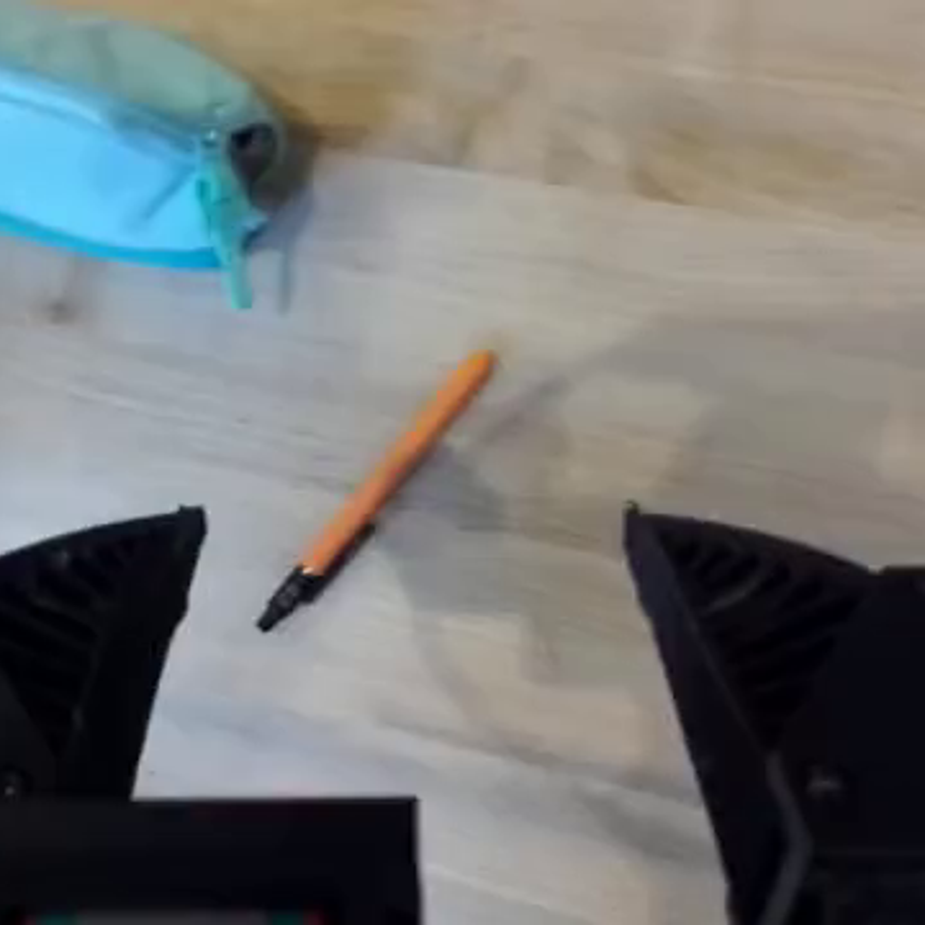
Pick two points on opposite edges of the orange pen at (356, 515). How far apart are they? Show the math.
Real size ≈ 14.5 cm
Opposite edges: (264, 631), (488, 353)
Apparent size = sqrt((488 - 264)^2 + (631 - 353)^2) = 357 px
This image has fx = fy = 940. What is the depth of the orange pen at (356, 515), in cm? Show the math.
Depth = focal length * real size / apparent size = 940 * 14.5 / 357 = 38.2 cm
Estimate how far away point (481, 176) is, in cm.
36.6
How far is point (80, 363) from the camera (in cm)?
40.1
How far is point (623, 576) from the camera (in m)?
0.365
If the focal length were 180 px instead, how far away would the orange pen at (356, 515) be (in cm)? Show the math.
Depth = focal length * real size / apparent size = 180 * 14.5 / 357 = 7.3 cm
